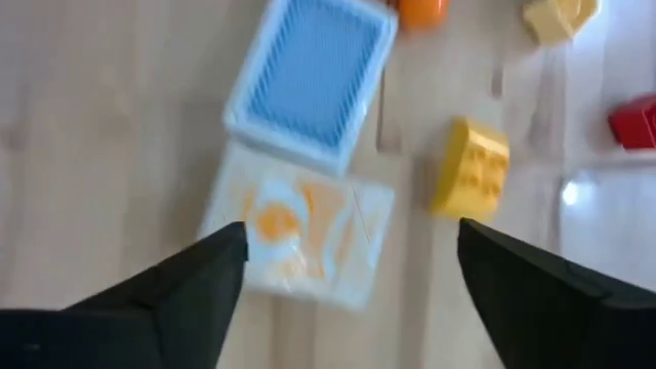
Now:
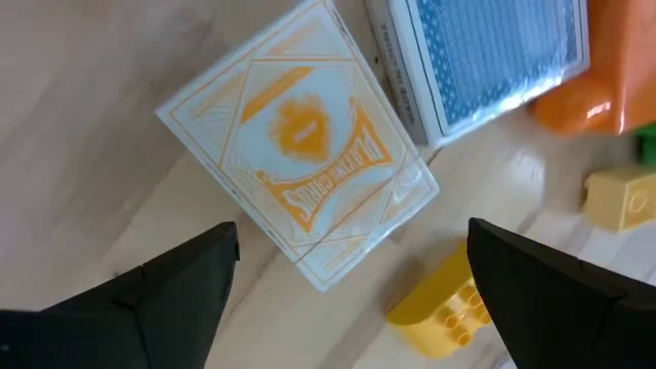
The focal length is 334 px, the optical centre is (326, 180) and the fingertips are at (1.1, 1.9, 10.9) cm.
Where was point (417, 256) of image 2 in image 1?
[423, 153]
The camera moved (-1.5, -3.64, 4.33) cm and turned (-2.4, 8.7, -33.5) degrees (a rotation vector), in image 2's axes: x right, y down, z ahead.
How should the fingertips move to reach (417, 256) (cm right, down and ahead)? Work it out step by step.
Same point in image 1: (423, 153)
Lens distortion: small
Without the rotation = (423, 153) rotated by (2.4, -8.7, 33.5) degrees = (375, 183)
Shift in y = 183 − 256 = -73 px
Pixels from centre = 183 − 180 = 3 px
Depth = (focal length × move down − pixels from centre × move ahead) ÷ shift = (334 × (-3.64) − 3 × 4.33) ÷ (-73) = (-1215.76 − 12.99) ÷ (-73) = -1228.75 ÷ (-73) = 16.8 cm
Right of the camera = (x − centre x) × depth ÷ focal length = (417 − 326) × 16.8 ÷ 334 = 4.6 cm
Down from the camera = (y − centre y) × depth ÷ focal length = (256 − 180) × 16.8 ÷ 334 = 3.8 cm
Offset = (right, down, depth) − fingertips = (4.6, 3.8, 16.8) − (1.1, 1.9, 10.9) = (3.5, 1.9, 5.9) cm
Is that point where the fingertips would close? no
